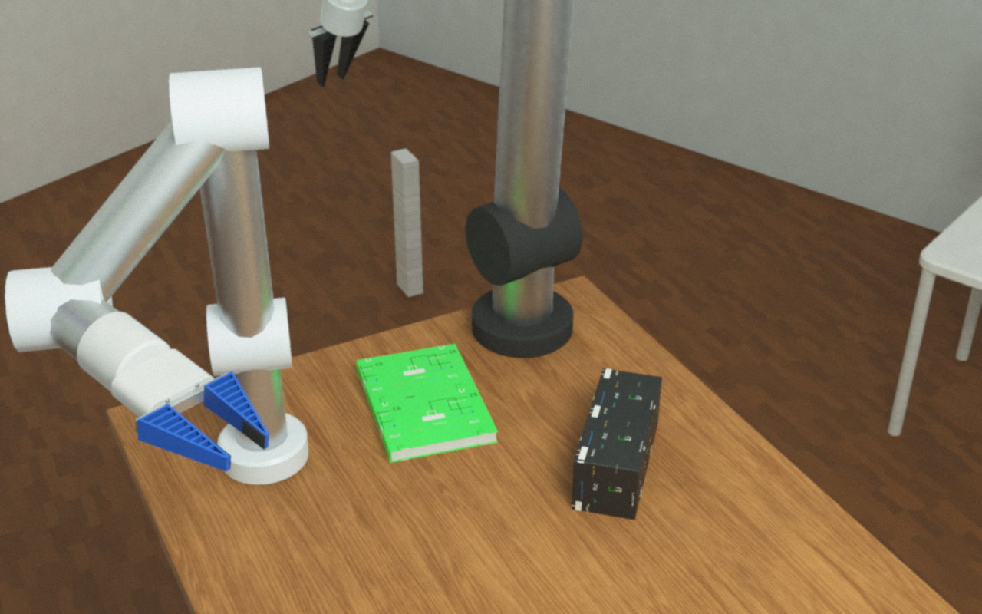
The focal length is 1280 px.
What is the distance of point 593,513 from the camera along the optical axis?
4.811ft

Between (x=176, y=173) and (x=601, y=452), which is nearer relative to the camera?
(x=176, y=173)

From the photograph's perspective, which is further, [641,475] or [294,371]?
[294,371]

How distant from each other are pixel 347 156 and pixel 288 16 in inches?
27.06

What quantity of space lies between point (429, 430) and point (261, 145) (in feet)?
1.53

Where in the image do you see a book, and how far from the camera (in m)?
(425, 403), 1.613 m

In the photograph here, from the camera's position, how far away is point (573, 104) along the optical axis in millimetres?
4344

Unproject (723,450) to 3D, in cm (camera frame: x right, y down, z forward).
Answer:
(28.3, 17.6, 156.1)

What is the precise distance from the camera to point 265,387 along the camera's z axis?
145.9 centimetres

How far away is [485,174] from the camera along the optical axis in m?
3.96

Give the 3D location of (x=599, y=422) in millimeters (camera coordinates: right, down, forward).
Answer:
(126, 135, 1490)

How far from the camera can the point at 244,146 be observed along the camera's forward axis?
4.093ft

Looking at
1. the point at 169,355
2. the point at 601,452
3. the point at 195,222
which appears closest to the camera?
the point at 169,355

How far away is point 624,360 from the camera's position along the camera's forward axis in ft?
5.65

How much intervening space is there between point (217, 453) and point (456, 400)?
0.54 metres

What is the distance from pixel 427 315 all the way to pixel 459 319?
4.893ft

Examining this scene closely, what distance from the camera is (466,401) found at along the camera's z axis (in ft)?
5.31

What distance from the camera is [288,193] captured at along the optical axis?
3.85 meters
